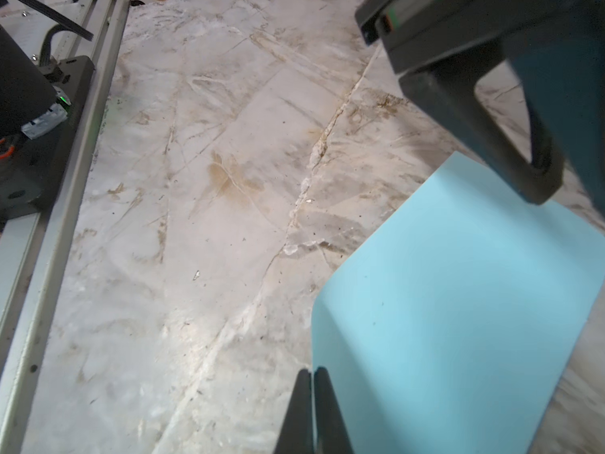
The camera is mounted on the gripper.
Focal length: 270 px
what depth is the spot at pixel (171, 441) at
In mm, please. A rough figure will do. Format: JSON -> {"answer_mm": 118}
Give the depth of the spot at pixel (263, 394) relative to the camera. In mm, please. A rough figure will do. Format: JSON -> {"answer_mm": 123}
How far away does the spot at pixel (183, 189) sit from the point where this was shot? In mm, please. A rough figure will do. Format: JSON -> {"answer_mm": 197}
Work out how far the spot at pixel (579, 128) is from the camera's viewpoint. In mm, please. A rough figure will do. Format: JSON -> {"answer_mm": 66}
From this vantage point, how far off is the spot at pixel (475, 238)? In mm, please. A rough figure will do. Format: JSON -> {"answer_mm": 139}
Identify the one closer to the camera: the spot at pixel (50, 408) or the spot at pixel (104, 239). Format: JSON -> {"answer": "spot at pixel (50, 408)"}
